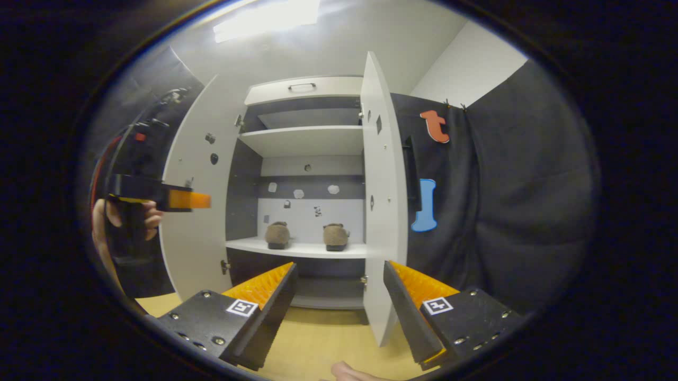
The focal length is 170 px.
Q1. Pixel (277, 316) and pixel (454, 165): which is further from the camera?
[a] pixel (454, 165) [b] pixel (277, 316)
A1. a

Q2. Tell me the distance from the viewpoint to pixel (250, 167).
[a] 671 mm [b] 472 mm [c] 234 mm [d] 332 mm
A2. a

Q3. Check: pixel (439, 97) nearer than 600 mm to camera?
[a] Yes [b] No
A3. b

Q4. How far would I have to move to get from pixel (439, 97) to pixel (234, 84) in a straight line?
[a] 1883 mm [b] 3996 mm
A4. a

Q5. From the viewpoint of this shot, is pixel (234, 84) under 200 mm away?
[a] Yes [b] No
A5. b

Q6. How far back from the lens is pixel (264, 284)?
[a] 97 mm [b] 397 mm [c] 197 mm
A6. a

